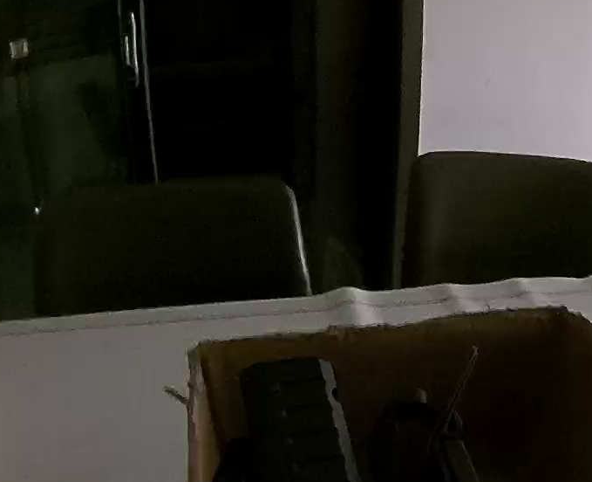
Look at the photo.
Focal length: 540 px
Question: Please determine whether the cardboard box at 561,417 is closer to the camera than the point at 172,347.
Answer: Yep

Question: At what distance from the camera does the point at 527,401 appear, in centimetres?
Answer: 32.6

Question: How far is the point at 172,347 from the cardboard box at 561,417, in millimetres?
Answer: 389

